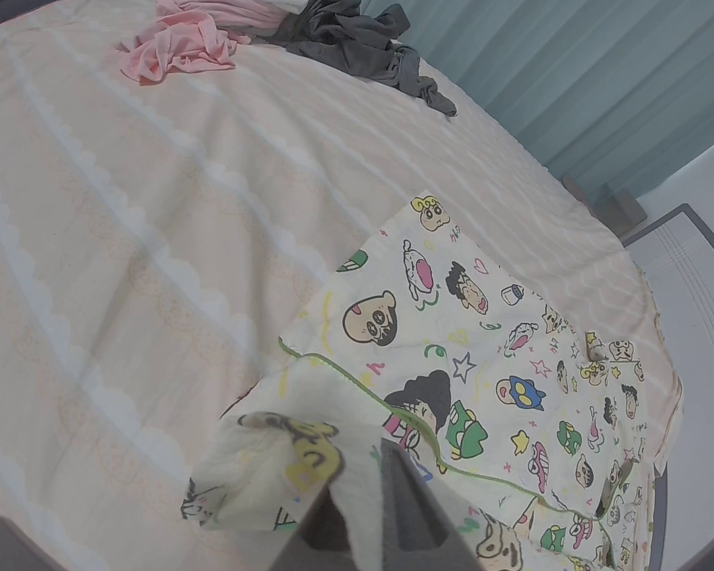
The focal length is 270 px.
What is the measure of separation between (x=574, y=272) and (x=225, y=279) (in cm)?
57.6

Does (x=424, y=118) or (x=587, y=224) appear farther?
(x=587, y=224)

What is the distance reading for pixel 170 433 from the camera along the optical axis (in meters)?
0.107

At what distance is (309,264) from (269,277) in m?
0.031

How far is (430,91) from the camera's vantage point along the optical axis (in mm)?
526

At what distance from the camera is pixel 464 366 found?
201mm

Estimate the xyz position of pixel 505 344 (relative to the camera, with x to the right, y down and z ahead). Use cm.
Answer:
(14.5, 5.6, 23.7)

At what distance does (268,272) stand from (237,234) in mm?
35

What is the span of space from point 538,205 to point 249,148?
24.99 inches

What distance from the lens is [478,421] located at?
184 mm

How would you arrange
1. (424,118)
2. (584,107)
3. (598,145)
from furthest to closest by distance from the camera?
(598,145) → (584,107) → (424,118)

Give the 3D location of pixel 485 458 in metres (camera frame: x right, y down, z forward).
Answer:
(0.093, 0.127, 0.162)

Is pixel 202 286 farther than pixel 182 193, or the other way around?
pixel 182 193

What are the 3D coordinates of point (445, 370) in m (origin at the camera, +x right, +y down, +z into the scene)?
(0.063, 0.060, 0.180)

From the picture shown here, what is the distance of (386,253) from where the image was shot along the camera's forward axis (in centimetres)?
22.6

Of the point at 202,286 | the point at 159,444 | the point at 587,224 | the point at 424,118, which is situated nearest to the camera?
the point at 159,444

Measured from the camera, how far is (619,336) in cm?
37.1

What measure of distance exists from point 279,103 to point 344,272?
230 millimetres

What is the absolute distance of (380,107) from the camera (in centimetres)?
40.6

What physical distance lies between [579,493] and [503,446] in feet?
0.573

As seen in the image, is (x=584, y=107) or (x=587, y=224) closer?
(x=587, y=224)

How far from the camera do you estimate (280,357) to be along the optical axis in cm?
15.2

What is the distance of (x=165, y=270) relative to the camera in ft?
0.475
